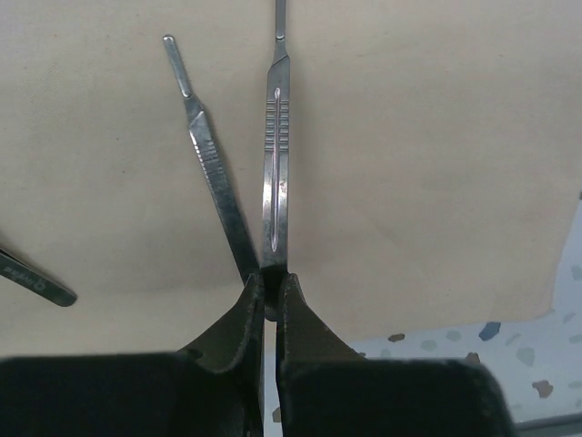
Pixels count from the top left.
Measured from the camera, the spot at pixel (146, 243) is 171 millimetres away.
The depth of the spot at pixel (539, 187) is 184 millimetres.
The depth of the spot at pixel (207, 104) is 151 millimetres.
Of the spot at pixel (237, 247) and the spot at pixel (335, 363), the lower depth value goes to the spot at pixel (335, 363).
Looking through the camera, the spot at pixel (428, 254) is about 191 millimetres away.
